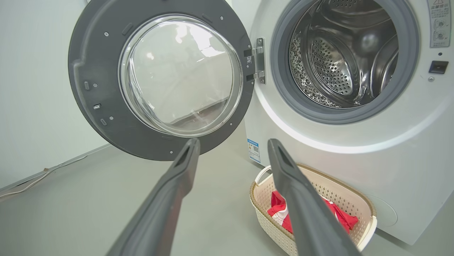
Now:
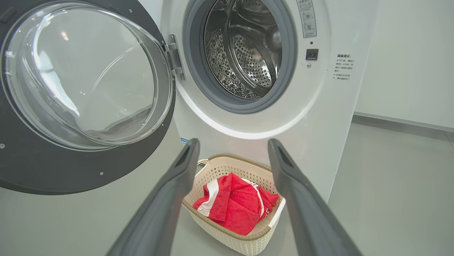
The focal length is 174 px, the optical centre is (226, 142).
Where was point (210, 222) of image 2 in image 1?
[285, 234]
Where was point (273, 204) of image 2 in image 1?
[351, 227]
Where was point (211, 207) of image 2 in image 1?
[285, 216]
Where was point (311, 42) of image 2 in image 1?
[440, 53]
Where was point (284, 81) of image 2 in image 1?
[393, 93]
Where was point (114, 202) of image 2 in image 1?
hidden
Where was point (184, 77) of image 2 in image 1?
[265, 80]
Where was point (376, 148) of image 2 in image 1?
out of view
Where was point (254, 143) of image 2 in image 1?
[335, 157]
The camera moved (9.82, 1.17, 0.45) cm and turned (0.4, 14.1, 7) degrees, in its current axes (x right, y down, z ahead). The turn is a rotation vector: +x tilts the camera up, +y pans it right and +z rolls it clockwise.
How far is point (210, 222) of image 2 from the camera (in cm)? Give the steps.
In image 1: (285, 234)
Lens distortion: small
With the camera's turn undone = (285, 234) rotated by (-0.4, -14.1, -7) degrees = (250, 225)
Parallax in x = 250 - 210 = 40 px
Pixels from centre = 250 - 226 = 24 px
Depth = (focal length * move right - pixels from centre * move ahead) / parallax = (174 * 9.82 - 24 * 0.45) / 40 = (1708.68 - 10.8) / 40 = 1697.88 / 40 = 42.4 cm
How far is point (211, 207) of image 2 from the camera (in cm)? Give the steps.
In image 1: (285, 216)
Lens distortion: small
With the camera's turn undone = (285, 216) rotated by (-0.4, -14.1, -7) degrees = (248, 208)
Parallax in x = 248 - 211 = 37 px
Pixels from centre = 248 - 226 = 22 px
Depth = (focal length * move right - pixels from centre * move ahead) / parallax = (174 * 9.82 - 22 * 0.45) / 37 = (1708.68 - 9.9) / 37 = 1698.78 / 37 = 45.9 cm
